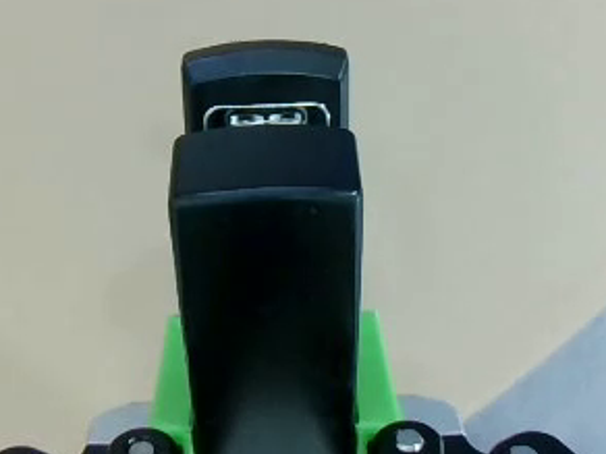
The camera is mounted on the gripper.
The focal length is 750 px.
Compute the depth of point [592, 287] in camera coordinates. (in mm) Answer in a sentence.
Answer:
The distance from the camera to point [592, 287] is 507 mm.
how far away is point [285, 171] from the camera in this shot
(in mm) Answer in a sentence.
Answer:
Relative to the camera, point [285, 171] sits at a depth of 100 mm.
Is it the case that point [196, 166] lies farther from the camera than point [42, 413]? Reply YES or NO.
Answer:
NO
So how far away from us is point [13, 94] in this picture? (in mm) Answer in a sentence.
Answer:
Point [13, 94] is at a depth of 367 mm.
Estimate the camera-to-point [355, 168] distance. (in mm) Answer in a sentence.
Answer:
Point [355, 168] has a depth from the camera of 101 mm.
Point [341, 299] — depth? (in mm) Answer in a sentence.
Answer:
The estimated depth of point [341, 299] from the camera is 106 mm.
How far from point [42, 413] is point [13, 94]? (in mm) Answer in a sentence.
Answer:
The vector from point [13, 94] to point [42, 413] has a length of 187 mm.
